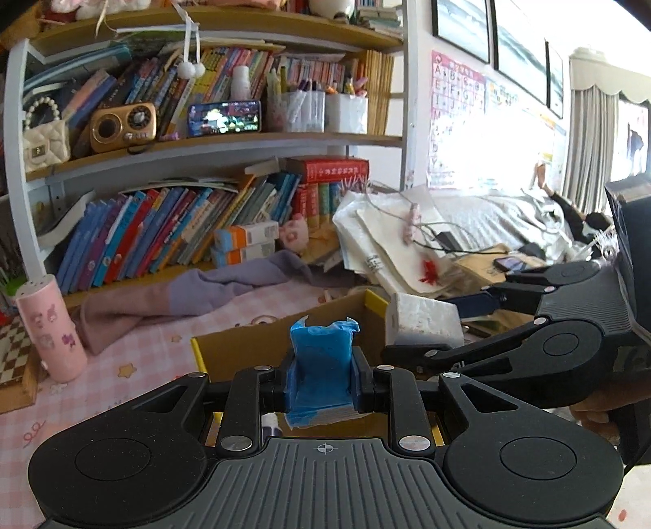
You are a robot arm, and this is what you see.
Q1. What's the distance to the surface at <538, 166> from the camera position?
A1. Approximately 1.907 m

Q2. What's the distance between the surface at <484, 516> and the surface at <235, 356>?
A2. Approximately 0.331 m

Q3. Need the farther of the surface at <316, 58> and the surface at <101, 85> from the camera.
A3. The surface at <316, 58>

